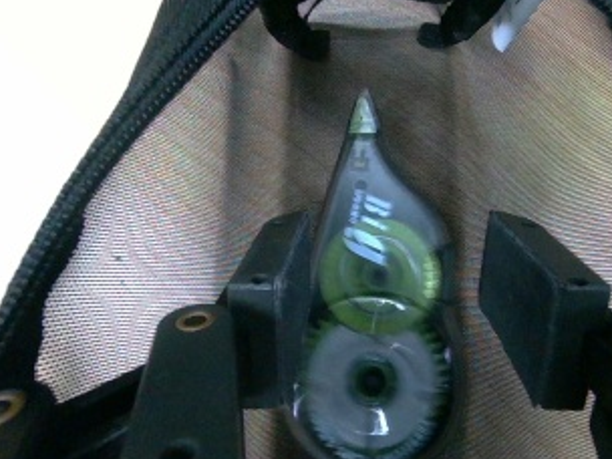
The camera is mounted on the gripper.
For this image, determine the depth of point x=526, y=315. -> 7.5 centimetres
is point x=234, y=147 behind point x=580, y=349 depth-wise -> yes
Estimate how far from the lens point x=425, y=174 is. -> 13.3 centimetres
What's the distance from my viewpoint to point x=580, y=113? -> 13.1 centimetres
